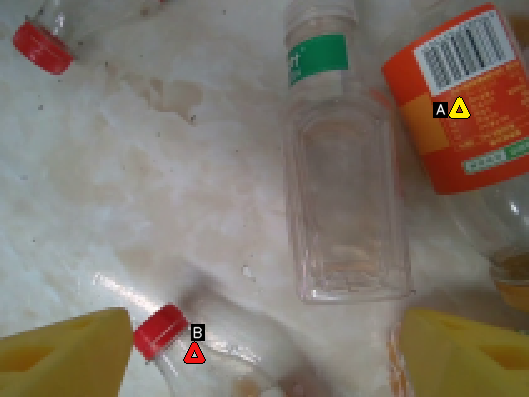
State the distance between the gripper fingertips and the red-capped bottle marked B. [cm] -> 15 centimeters
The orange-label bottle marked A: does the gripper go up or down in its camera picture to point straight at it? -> Up
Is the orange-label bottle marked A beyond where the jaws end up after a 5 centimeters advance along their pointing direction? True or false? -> True
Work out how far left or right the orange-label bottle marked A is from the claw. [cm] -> 9 centimeters to the right
